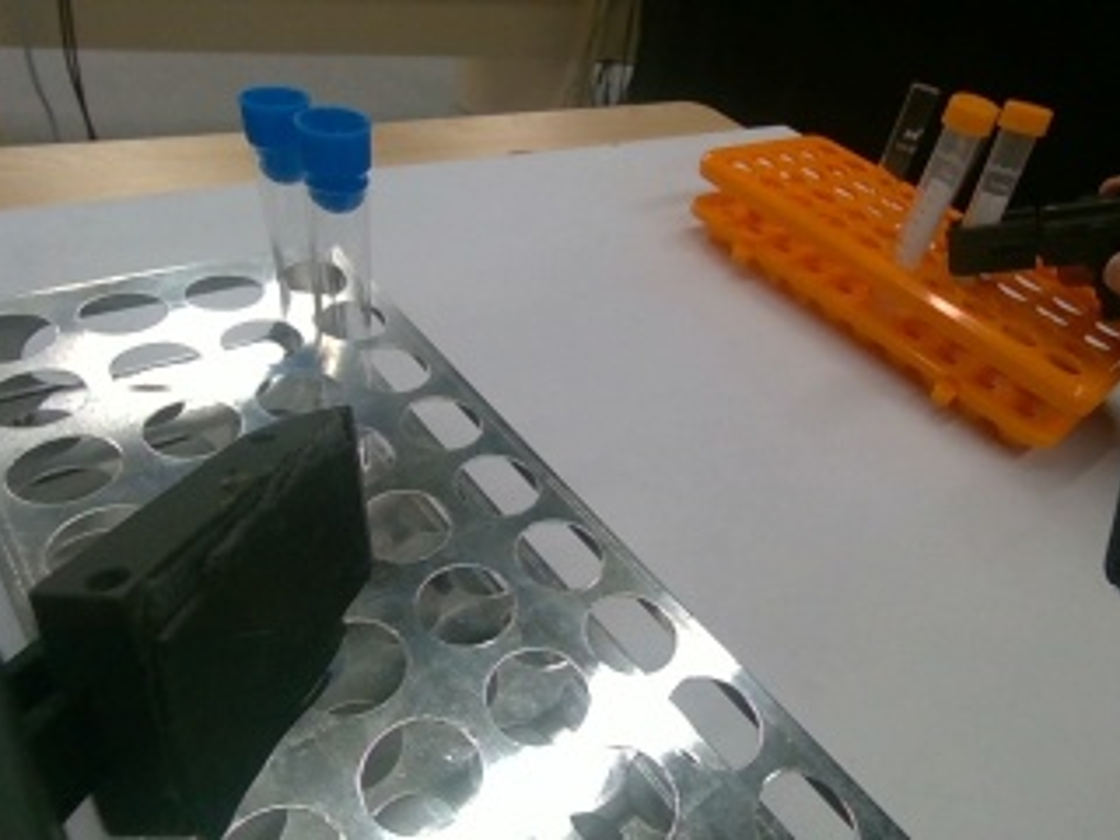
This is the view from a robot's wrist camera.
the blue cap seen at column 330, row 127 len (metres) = 0.023
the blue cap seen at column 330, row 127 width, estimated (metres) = 0.013
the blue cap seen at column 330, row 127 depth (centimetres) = 16.8
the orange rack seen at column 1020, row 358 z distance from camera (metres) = 0.341
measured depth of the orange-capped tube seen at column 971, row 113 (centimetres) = 32.3
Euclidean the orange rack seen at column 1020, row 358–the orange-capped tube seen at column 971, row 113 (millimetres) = 109
